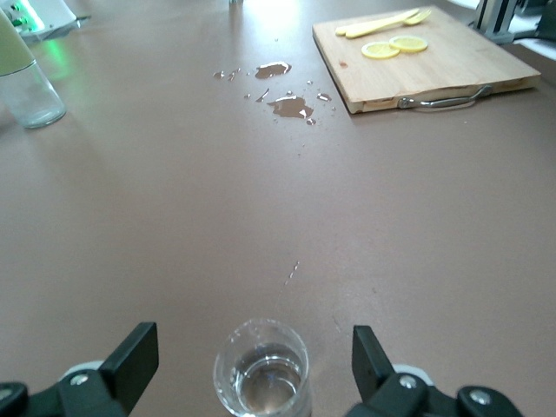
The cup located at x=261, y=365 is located 2.9 inches from the end effector's fingertips.
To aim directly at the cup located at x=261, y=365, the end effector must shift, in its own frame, down.
